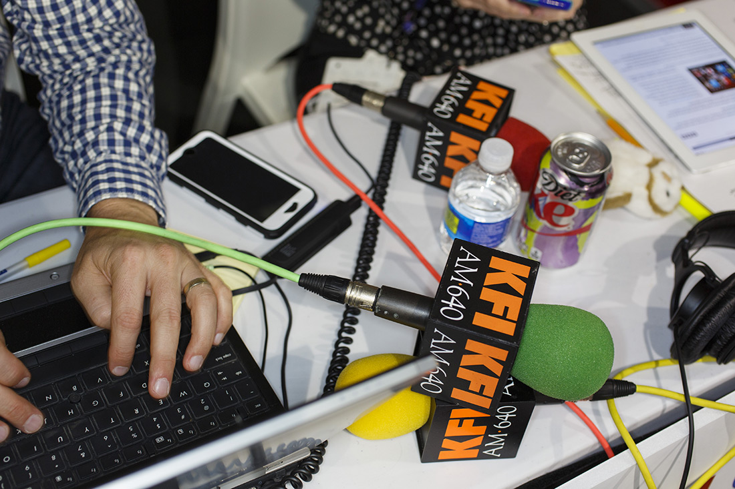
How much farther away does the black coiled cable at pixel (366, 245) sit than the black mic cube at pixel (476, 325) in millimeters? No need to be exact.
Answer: 158 mm.
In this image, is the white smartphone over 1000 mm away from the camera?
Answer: No.
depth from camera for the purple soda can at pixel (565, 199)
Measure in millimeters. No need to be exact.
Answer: 655 mm.
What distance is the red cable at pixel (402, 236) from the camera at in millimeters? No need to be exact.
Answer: 722 mm.
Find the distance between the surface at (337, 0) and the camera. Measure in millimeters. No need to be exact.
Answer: 990 mm.
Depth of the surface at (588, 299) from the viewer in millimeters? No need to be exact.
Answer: 700 mm.
